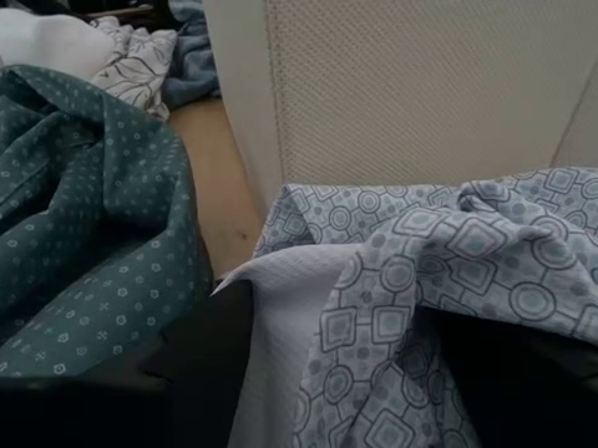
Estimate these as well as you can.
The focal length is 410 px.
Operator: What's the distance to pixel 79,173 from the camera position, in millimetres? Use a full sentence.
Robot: The estimated depth of pixel 79,173 from the camera is 222 millimetres.
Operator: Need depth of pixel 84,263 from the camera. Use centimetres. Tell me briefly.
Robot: The depth of pixel 84,263 is 20.5 centimetres.
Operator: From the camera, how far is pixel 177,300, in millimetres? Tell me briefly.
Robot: Pixel 177,300 lies at roughly 163 millimetres from the camera.
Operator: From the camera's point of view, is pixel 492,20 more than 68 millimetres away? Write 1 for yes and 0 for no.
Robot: 1
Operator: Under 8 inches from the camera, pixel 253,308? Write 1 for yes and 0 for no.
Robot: 1
